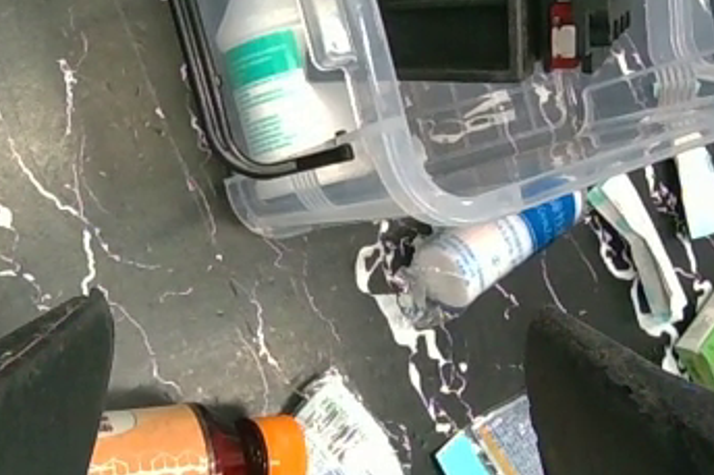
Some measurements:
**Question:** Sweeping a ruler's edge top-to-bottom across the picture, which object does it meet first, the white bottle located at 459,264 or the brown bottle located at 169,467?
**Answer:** The white bottle.

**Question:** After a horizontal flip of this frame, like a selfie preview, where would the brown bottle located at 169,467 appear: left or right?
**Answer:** Right.

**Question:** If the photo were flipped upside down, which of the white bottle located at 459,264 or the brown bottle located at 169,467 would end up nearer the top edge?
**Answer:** The brown bottle.

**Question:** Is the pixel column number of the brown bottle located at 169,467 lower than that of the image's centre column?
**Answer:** Yes.

